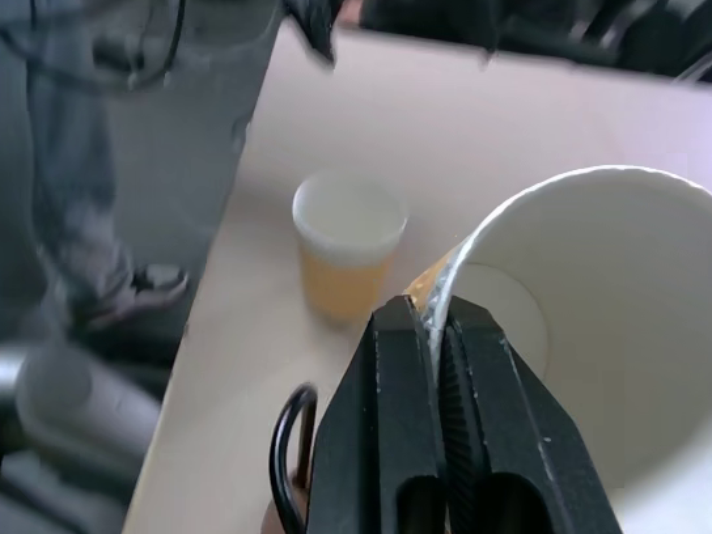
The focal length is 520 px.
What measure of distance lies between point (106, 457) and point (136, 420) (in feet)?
0.137

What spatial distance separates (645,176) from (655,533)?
0.075 metres

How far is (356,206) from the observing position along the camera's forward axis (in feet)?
1.129

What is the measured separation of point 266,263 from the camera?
15.40 inches

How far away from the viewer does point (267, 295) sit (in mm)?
373

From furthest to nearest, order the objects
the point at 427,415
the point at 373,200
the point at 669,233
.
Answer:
the point at 373,200, the point at 669,233, the point at 427,415

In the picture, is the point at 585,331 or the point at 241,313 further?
the point at 241,313

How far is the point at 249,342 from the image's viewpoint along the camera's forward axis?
13.59 inches

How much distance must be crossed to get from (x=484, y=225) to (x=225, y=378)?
0.884 ft

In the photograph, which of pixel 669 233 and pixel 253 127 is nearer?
pixel 669 233

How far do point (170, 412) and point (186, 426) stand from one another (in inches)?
0.51

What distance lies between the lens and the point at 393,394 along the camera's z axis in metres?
0.065

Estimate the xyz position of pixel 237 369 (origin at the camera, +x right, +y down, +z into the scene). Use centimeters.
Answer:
(-7.5, 6.5, 33.1)

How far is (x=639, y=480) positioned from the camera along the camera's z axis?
11.8 cm

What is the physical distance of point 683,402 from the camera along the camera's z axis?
119 mm

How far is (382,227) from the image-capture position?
0.333 m

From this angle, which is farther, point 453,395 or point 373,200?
point 373,200

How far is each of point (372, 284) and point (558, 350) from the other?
7.62 inches

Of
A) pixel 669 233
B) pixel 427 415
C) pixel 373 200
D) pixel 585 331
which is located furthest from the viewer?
pixel 373 200

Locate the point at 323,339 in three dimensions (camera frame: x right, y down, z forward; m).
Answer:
(-0.022, 0.049, 0.354)

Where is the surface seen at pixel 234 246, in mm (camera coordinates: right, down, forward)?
(-92, -15, 398)

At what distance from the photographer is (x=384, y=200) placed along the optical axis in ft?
1.097
